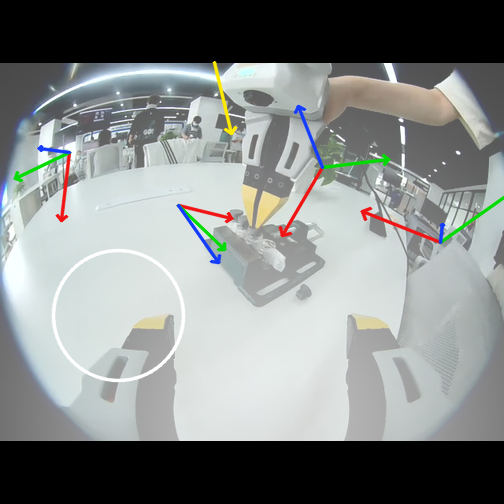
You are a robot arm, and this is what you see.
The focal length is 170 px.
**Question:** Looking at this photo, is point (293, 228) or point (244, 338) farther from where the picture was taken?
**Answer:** point (293, 228)

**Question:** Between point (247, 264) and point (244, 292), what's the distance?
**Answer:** ~3.6 centimeters

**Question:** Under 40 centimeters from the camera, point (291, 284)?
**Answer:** yes

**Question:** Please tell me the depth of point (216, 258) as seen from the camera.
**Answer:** ~23.0 centimeters

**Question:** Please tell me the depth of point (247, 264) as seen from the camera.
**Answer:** ~17.7 centimeters

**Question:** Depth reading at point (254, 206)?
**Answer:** ~18.5 centimeters

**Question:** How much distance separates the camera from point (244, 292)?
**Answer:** ~19.1 centimeters

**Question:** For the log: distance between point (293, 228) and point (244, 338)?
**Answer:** ~19.0 centimeters

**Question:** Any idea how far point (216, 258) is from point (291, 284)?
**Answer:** ~10.9 centimeters

